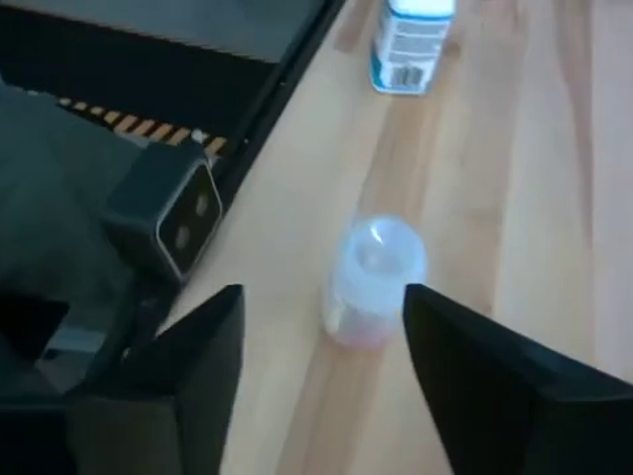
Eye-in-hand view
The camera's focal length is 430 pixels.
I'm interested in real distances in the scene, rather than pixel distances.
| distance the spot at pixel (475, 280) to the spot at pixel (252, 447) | 13 cm. |
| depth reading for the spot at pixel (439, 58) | 29 cm. |
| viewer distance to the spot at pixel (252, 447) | 16 cm. |
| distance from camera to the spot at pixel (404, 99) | 27 cm. |
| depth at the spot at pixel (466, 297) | 20 cm. |
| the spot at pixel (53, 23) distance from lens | 137 cm. |
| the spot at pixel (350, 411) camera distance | 17 cm. |
